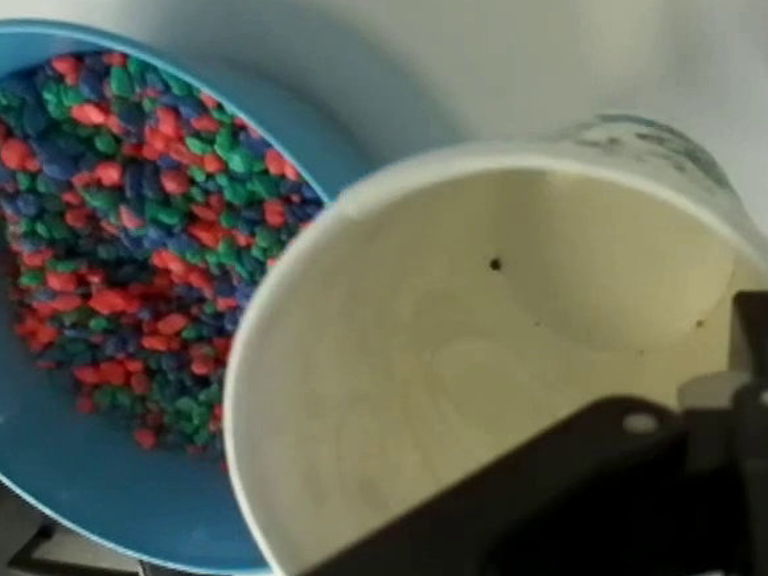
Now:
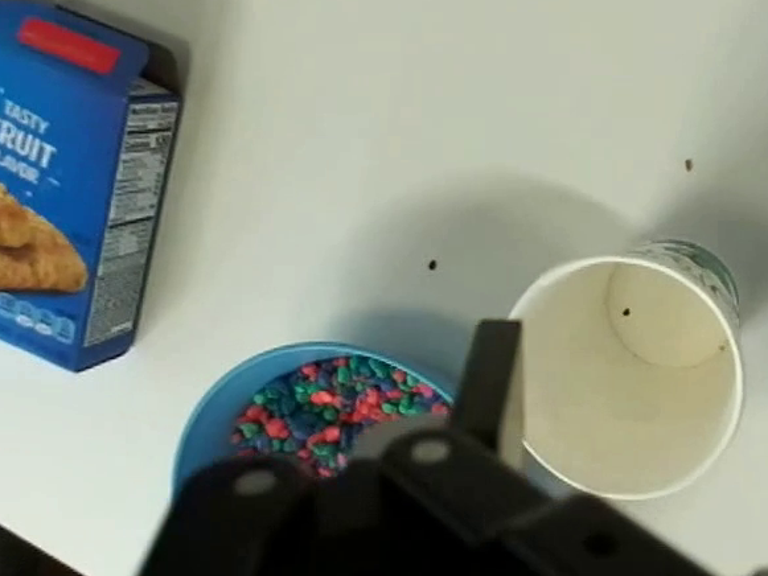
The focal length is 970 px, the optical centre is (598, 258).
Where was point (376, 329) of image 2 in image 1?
[196, 7]
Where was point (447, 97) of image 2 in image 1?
out of view
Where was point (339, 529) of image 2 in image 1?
on the gripper
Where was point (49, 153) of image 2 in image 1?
out of view
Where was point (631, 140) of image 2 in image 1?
out of view
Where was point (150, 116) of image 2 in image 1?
out of view
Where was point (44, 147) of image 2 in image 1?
out of view
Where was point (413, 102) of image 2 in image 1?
out of view
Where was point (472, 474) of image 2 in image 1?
on the gripper
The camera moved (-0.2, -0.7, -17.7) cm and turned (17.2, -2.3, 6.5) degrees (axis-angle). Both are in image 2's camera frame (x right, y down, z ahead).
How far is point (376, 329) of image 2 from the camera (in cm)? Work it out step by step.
In image 1: (196, 7)
Lens distortion: small
Corrected for the turn = (196, 7) rotated by (-17.2, 2.3, -6.5) degrees = (242, 347)
Parallax in x = 242 − 376 = -134 px
Pixels from centre = 242 − 598 = -356 px
Depth = (focal length × move right − pixels from centre × move ahead) / parallax = (970 × (-0.2) − (-356) × (-17.7)) / (-134) = (-194 − 6301.2) / (-134) = -6495.2 / (-134) = 48.5 cm
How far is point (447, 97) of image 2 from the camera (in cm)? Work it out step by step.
In image 1: out of view, so can't triangulate
Depth ≈ 45.2 cm
